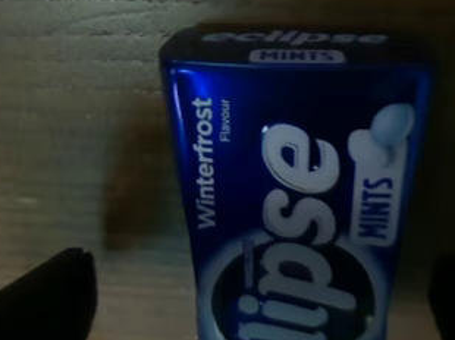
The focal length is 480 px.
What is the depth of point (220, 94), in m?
0.07
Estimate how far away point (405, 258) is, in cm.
10.3
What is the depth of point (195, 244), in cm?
7.8
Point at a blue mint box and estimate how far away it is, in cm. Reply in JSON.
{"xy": [300, 220], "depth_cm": 7.5}
